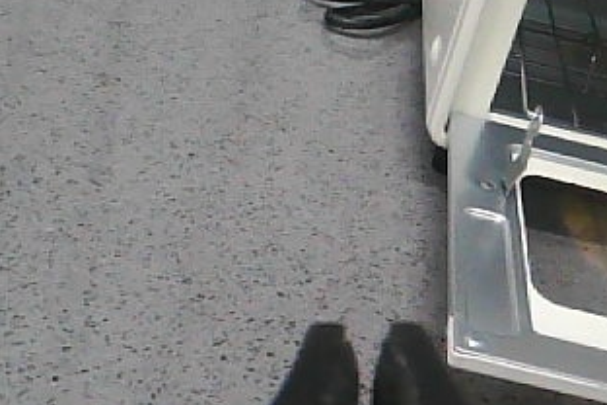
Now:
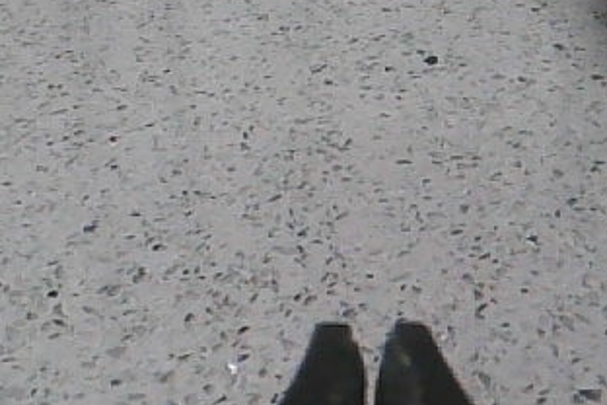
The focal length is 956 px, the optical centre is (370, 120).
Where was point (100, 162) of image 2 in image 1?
[42, 397]
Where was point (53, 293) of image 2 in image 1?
out of view
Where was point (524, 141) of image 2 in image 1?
out of view
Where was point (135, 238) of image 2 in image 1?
out of view
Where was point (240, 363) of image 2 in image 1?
out of view
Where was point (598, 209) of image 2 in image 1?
out of view
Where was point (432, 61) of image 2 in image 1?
hidden
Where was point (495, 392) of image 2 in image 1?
out of view
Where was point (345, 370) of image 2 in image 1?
on the gripper
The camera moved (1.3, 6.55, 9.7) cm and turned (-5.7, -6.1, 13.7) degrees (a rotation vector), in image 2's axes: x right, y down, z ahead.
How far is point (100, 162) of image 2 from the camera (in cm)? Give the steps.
Same point in image 1: (42, 397)
Lens distortion: small
Without the rotation = (42, 397) rotated by (5.7, 6.1, -13.7) degrees = (217, 345)
Parallax in y = 345 − 162 = 183 px
Pixels from centre = 345 − 120 = 225 px
Depth = (focal length × move down − pixels from centre × move ahead) / parallax = (956 × 6.55 − 225 × 9.7) / 183 = (6261.8 − 2182.5) / 183 = 4079.3 / 183 = 22.3 cm
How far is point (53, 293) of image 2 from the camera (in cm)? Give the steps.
Same point in image 1: out of view, so can't triangulate
Depth by eye ≈ 19.3 cm
